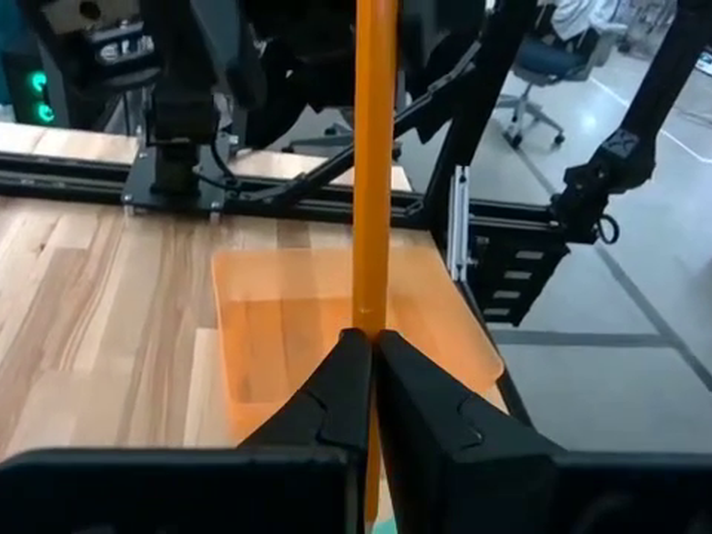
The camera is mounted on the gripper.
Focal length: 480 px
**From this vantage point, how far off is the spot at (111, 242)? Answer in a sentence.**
The estimated depth of the spot at (111, 242) from the camera is 0.55 m.

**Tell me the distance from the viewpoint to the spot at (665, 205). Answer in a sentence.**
The range from the camera to the spot at (665, 205) is 3.01 m.

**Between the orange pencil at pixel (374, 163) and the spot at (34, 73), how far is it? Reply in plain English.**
Straight-line distance, the spot at (34, 73) to the orange pencil at pixel (374, 163): 2.18 m.

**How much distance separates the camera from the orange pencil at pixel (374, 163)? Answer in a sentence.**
The photo places the orange pencil at pixel (374, 163) at a depth of 0.10 m.

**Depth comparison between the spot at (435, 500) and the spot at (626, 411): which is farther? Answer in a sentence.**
Measured from the camera, the farther of the spot at (435, 500) and the spot at (626, 411) is the spot at (626, 411).

